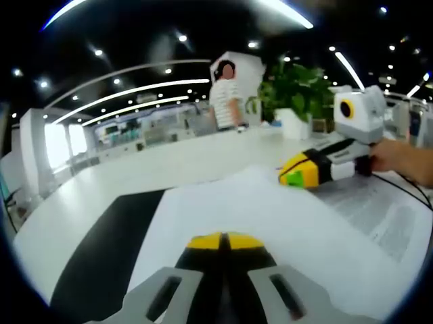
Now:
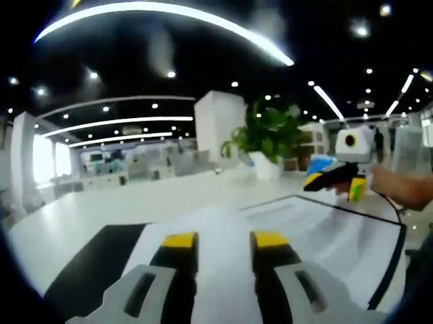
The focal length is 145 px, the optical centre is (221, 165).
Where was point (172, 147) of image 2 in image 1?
[190, 110]
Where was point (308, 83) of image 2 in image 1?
[329, 48]
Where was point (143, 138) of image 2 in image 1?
[158, 104]
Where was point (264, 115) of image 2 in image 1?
[290, 70]
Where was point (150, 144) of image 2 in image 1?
[166, 109]
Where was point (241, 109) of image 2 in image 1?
[259, 69]
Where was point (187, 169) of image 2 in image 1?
[206, 129]
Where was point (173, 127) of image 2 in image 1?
[189, 91]
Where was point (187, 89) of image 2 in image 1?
[200, 52]
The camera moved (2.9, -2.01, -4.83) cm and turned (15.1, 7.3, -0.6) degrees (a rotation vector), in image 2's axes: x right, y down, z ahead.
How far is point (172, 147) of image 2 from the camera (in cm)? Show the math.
Same point in image 1: (190, 110)
Lens distortion: too large to triangulate
Depth: about 516.3 cm
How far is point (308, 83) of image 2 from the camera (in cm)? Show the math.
Same point in image 1: (329, 48)
Lens distortion: too large to triangulate
Depth: about 269.0 cm
